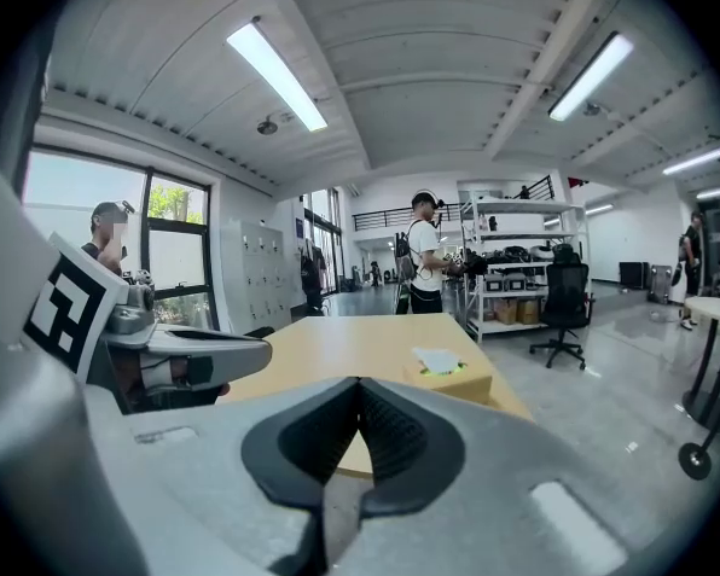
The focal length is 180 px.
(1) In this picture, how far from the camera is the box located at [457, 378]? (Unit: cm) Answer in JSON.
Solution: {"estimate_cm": 30}
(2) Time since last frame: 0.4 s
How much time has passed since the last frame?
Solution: 0.4 s
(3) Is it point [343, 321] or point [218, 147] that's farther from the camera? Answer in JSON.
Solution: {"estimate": "point [218, 147]"}
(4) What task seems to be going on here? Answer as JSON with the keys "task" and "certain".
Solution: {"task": "possibly picking up a tissue from the box on the table", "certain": false}
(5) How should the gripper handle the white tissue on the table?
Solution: Pinch it lightly and pull gently.
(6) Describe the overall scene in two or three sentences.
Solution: A gripper with black fingertips reaches over a light wooden table in a bright indoor space with white walls and ceiling lights. Several people are around the room, including one in a white T-shirt wearing a backpack and headgear. Shelves, an office chair, lockers and large windows are in the background.
